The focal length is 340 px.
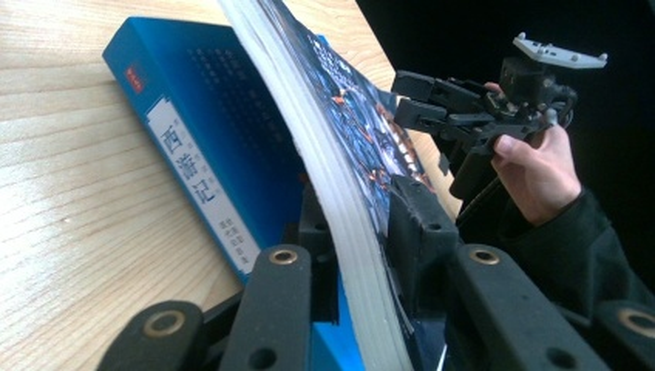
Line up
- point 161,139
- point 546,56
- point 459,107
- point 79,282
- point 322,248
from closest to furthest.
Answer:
point 322,248, point 79,282, point 161,139, point 546,56, point 459,107

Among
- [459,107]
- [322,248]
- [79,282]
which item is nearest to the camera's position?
[322,248]

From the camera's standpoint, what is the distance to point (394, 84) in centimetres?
34.3

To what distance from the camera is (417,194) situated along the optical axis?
95 mm

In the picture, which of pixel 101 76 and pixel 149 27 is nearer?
pixel 149 27

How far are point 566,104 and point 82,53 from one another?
14.20 inches

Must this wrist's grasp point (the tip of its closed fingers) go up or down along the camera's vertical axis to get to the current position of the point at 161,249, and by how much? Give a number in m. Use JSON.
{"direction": "down", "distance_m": 0.023}

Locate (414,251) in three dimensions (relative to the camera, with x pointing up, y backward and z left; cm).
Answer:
(-1.5, -7.8, -2.0)

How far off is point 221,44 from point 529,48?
259 mm

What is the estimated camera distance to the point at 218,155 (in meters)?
0.144

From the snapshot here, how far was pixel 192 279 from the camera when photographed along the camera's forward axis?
0.523ft

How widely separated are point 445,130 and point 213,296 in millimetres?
221

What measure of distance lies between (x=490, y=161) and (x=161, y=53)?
318 millimetres

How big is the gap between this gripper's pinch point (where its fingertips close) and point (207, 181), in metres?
0.072

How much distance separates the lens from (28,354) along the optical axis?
0.109m

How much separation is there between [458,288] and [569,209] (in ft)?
1.039

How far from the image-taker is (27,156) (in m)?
0.129

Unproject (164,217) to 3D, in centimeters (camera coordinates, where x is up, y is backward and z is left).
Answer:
(-1.6, -16.1, 7.8)

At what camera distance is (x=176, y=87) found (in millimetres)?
141

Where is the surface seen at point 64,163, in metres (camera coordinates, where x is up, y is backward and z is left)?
(0.009, -0.137, 0.109)

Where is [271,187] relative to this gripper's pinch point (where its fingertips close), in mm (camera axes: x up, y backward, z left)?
(5, -48, 38)

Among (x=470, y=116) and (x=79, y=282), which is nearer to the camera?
(x=79, y=282)

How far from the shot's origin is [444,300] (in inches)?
3.02

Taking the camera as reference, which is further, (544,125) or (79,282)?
(544,125)

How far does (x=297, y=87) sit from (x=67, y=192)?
11.5 cm

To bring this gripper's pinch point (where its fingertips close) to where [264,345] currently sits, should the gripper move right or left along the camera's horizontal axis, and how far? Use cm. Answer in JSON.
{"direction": "left", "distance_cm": 2.0}

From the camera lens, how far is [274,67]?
0.081 meters
